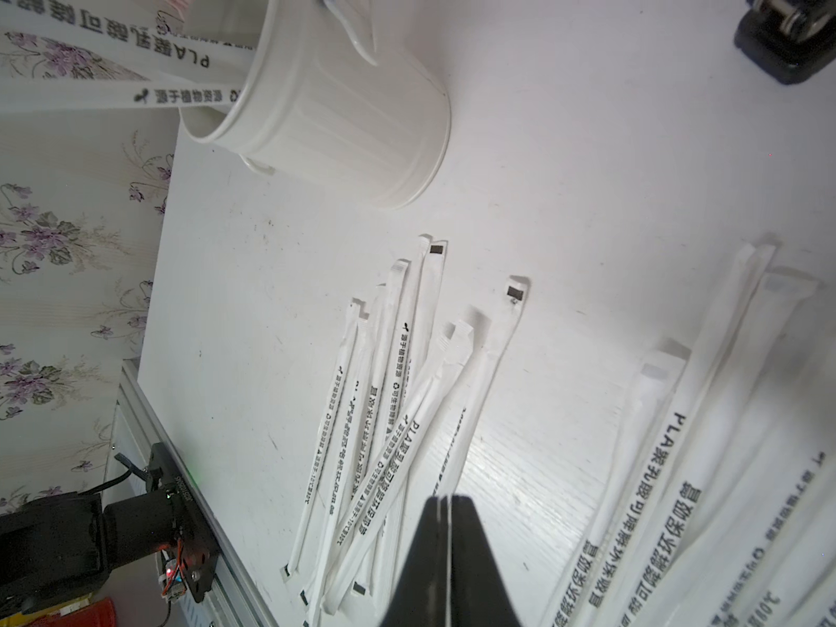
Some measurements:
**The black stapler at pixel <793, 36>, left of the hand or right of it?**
Should be right.

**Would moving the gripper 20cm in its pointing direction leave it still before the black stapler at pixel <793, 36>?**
No.

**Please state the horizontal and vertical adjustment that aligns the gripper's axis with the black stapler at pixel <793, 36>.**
Shift 11.4cm right and 11.2cm up.

